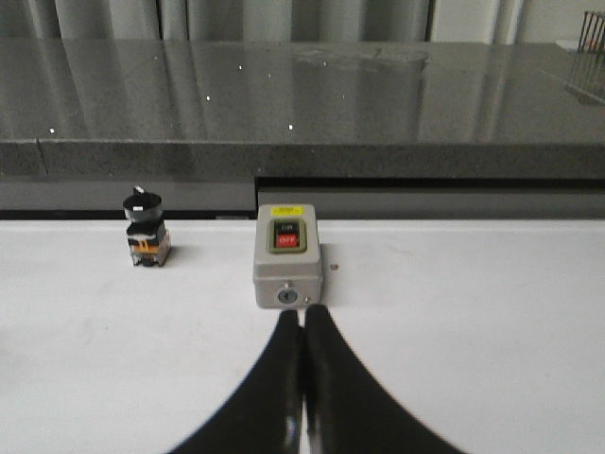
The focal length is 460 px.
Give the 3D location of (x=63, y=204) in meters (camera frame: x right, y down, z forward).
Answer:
(-0.270, -0.013, 0.538)

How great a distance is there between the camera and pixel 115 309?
405 millimetres

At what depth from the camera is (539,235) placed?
517 mm

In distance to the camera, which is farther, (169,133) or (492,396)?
(169,133)

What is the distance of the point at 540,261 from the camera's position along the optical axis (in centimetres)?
47.5

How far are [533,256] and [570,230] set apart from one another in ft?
0.273

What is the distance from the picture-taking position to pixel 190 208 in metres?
0.544

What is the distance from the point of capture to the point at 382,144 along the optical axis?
488 millimetres

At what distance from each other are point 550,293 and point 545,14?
0.825m

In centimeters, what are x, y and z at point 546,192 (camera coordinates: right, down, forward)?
(27.8, -2.7, 52.9)

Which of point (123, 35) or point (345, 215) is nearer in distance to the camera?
point (345, 215)

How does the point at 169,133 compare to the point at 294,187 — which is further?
the point at 294,187

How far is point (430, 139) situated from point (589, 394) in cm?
27.3

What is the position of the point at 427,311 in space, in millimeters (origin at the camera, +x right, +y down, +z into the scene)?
(111, 83, 406)

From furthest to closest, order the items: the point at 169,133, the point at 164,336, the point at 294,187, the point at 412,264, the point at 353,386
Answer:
the point at 294,187, the point at 169,133, the point at 412,264, the point at 164,336, the point at 353,386

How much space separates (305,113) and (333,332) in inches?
19.91

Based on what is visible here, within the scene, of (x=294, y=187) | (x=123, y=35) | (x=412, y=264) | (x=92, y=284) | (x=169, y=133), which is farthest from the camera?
(x=123, y=35)

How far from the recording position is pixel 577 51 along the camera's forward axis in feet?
3.037

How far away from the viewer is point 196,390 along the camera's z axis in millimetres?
333

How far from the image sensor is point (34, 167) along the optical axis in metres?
0.500

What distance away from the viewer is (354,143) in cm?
49.0

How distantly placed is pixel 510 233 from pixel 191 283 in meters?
0.350

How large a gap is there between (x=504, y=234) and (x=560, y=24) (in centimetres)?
74.1
